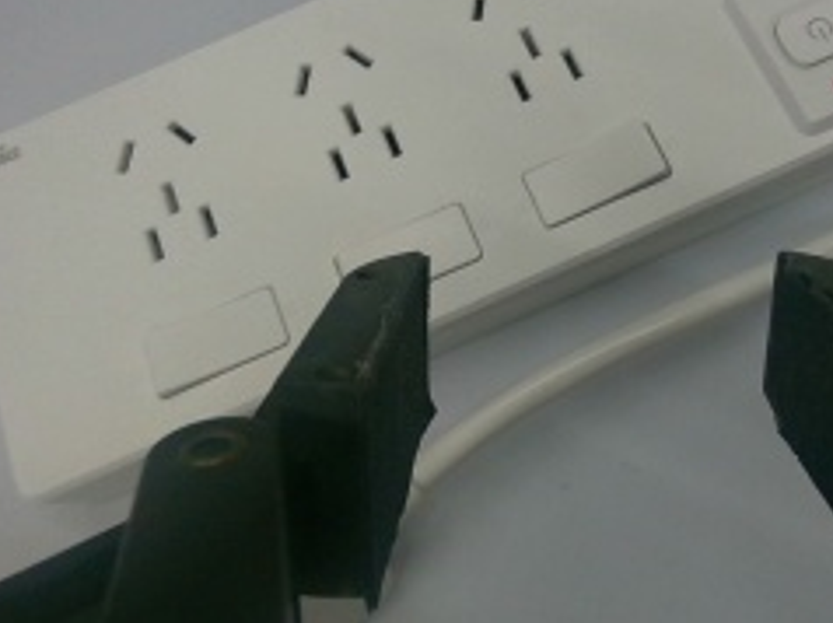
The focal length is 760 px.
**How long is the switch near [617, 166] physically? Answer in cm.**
~2.9 cm.

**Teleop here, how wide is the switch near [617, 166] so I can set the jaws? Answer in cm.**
~1.4 cm.

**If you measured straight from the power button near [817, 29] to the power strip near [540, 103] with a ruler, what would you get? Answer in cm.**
~6.2 cm.

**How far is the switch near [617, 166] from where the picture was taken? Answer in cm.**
~16.2 cm.

